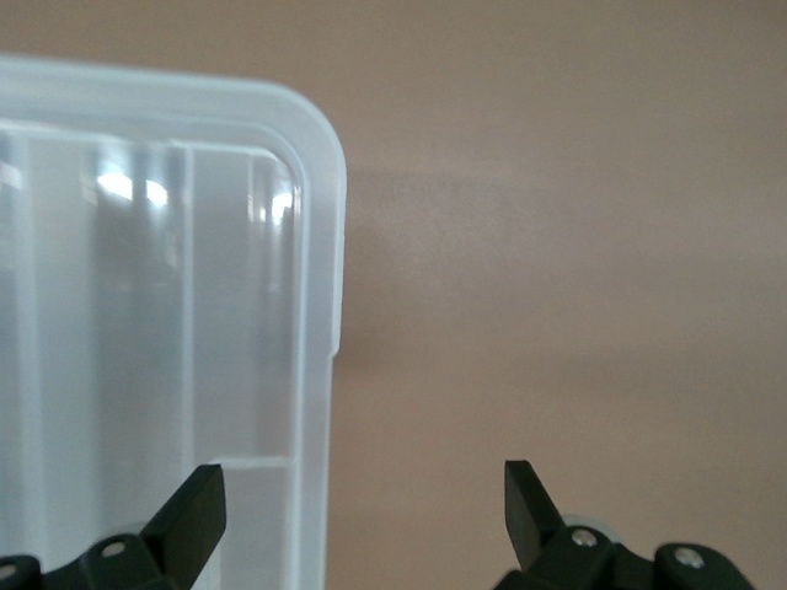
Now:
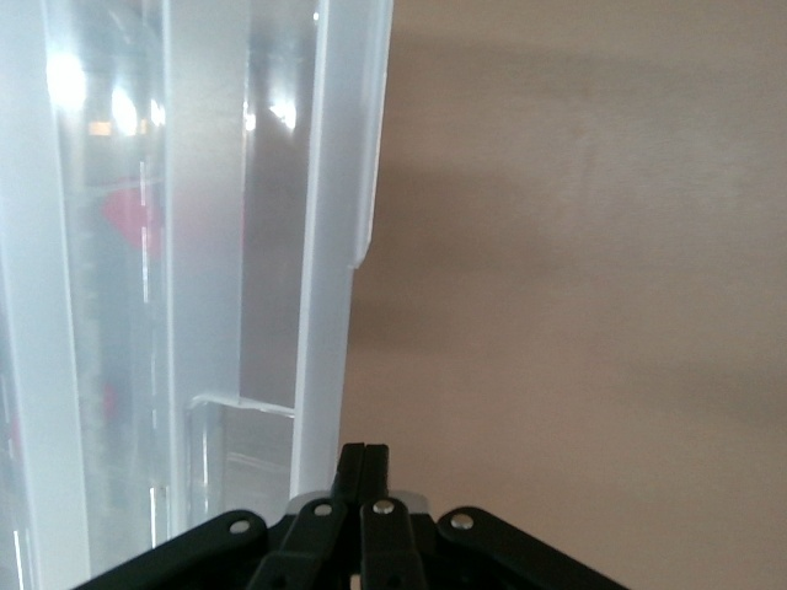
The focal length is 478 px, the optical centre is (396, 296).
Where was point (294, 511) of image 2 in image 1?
on the gripper
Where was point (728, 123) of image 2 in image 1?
[401, 225]
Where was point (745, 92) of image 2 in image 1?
[408, 205]
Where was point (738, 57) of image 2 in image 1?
[399, 182]
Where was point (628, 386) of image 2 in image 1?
[364, 419]
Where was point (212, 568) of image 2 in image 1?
on the gripper
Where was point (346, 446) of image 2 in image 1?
on the gripper
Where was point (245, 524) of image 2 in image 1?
on the gripper
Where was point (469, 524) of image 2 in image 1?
on the gripper
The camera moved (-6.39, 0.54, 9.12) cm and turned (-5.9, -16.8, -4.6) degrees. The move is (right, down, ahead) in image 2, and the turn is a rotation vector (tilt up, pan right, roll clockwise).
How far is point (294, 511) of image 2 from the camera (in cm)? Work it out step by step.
Match in image 1: it moves with the camera, so can't triangulate
Depth by eye ≈ 12.3 cm
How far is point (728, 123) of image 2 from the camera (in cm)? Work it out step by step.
Match in image 1: (401, 225)
Lens distortion: small
With the camera's turn undone = (401, 225) rotated by (5.9, 16.8, 4.6) degrees = (556, 175)
Parallax in x = 556 − 728 = -172 px
Pixels from centre = 556 − 396 = 160 px
Depth = (focal length × move right − pixels from centre × move ahead) ÷ parallax = (478 × (-6.39) − 160 × 9.12) ÷ (-172) = (-3054.42 − 1459.2) ÷ (-172) = -4513.62 ÷ (-172) = 26.2 cm
